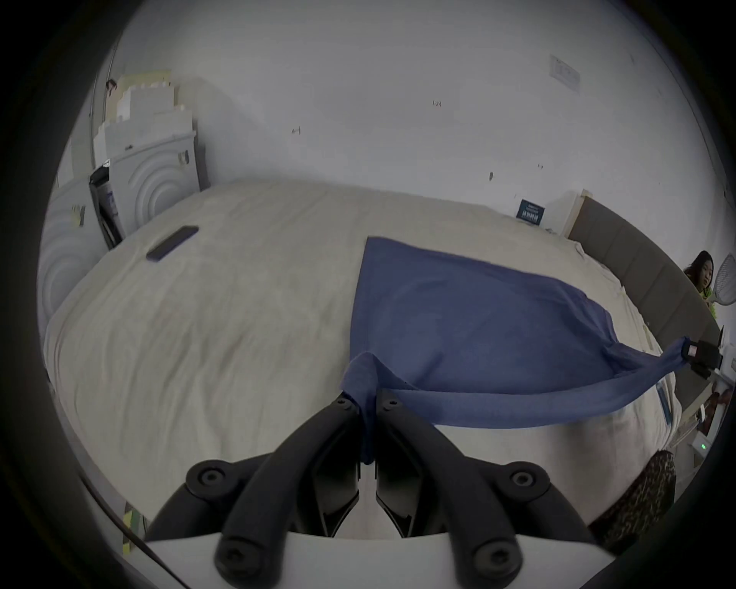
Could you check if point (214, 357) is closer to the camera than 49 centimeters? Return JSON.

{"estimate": true}

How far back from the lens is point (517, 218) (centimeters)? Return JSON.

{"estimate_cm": 97.3}

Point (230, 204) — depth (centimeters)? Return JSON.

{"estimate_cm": 62.5}

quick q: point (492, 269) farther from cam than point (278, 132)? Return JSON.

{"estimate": false}

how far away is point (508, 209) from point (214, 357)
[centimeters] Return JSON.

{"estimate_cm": 132.2}

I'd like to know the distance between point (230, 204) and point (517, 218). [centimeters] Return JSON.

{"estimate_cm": 135.8}

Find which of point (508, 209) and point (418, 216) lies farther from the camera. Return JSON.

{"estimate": "point (508, 209)"}

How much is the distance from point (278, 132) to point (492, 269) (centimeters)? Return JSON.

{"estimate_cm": 112.6}

